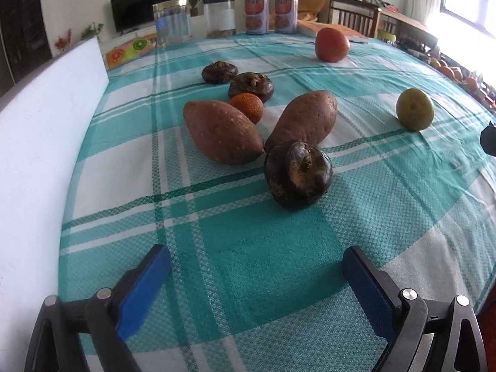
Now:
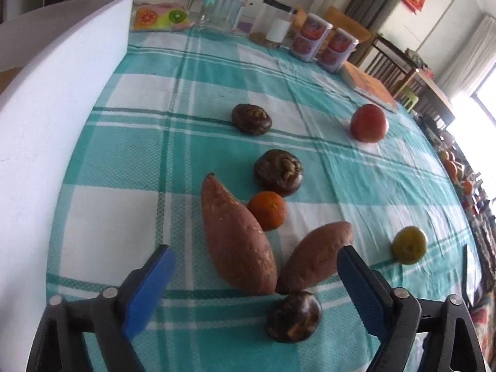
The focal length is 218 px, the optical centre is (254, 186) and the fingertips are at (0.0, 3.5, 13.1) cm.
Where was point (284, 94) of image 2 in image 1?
[247, 56]
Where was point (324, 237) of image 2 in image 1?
[297, 99]
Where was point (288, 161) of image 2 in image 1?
[252, 74]
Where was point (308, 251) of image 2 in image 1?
[288, 111]
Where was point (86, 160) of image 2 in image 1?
[93, 142]
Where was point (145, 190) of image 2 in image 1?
[141, 136]
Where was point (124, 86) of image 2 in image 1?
[113, 97]
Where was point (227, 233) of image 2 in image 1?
[201, 114]
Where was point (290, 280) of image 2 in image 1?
[275, 134]
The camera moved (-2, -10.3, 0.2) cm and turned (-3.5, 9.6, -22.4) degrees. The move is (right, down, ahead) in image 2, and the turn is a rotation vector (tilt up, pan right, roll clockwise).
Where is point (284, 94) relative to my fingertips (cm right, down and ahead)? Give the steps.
Match in image 1: (247, 56)
Lens distortion: too large to triangulate
Depth by eye ≈ 31.7 cm
Right of the camera ≈ 4.6 cm
Down from the camera ≈ -14.4 cm
Offset = (right, down, depth) - fingertips = (4.6, -14.4, 31.7) - (0.0, 3.5, 13.1) = (4.6, -17.9, 18.6) cm
Between the fingers? no
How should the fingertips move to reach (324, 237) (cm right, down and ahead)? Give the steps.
Match in image 1: (297, 99)
Lens distortion: small
Corrected for the turn = (297, 99) rotated by (3.5, -9.6, 22.4) degrees = (293, 103)
Shift in y = 103 - 237 = -134 px
Pixels from centre = 103 - 186 = -83 px
Depth = (focal length × move down - pixels from centre × move ahead) / shift = (218 × (-10.3) - (-83) × 0.2) / (-134) = (-2245.4 - (-16.6)) / (-134) = -2228.8 / (-134) = 16.6 cm
Right of the camera ≈ 5.6 cm
Down from the camera ≈ 4.0 cm
Offset = (right, down, depth) - fingertips = (5.6, 4.0, 16.6) - (0.0, 3.5, 13.1) = (5.6, 0.5, 3.5) cm
Between the fingers? no
